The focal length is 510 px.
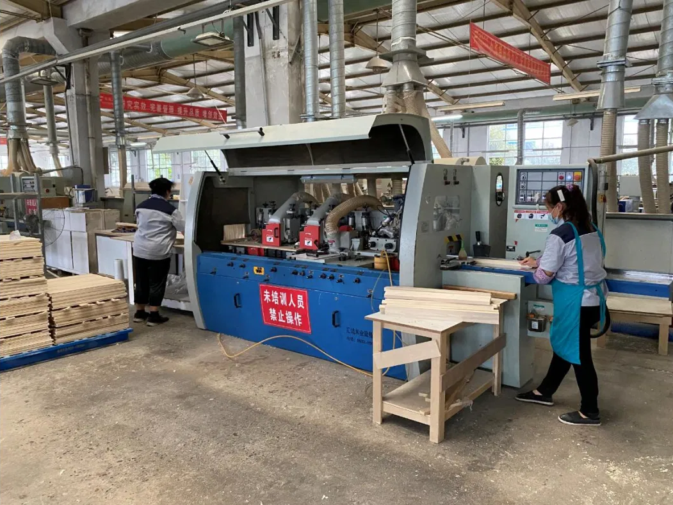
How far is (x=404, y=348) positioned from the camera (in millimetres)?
2535

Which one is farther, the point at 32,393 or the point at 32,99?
the point at 32,99

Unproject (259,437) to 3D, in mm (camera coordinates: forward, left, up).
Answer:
(2587, 390, -939)

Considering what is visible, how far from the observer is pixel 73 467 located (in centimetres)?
235

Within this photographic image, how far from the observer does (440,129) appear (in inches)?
557

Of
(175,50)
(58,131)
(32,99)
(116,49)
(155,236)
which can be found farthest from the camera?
(58,131)

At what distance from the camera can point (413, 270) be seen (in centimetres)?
293

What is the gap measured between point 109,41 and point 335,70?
334 cm

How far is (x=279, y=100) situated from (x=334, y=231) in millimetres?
2003

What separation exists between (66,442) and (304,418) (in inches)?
47.5

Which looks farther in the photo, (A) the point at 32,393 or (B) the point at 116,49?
(B) the point at 116,49

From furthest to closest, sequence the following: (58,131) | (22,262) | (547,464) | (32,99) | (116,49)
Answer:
(58,131) > (32,99) > (116,49) > (22,262) > (547,464)

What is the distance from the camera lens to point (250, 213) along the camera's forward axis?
454cm

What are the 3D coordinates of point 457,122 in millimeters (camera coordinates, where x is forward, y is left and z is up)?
(10839, -2579, 2776)

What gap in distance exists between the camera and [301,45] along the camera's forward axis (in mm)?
5051

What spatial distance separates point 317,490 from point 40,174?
707 cm

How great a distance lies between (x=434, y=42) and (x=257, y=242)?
6.34 meters

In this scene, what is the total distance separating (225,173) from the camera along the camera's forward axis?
4228 millimetres

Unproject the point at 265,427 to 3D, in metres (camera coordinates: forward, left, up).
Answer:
(2.68, 0.37, -0.92)

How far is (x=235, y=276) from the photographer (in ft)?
13.0

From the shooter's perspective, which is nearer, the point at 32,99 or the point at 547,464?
the point at 547,464

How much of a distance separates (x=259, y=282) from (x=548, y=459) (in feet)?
7.39

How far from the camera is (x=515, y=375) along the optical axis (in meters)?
3.06
